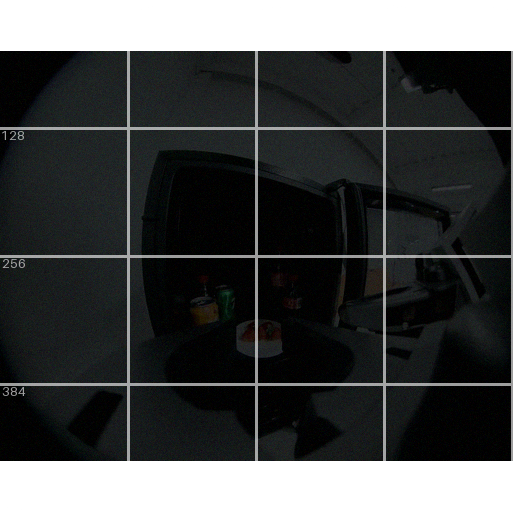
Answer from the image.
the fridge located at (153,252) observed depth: 12 centimeters
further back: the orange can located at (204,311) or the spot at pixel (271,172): The orange can located at (204,311)
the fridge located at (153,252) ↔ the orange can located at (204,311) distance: 15 centimeters
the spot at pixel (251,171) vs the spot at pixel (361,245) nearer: The spot at pixel (251,171)
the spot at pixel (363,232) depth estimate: 19 centimeters
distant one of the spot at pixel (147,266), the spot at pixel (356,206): The spot at pixel (356,206)
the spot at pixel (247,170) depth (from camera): 16 centimeters
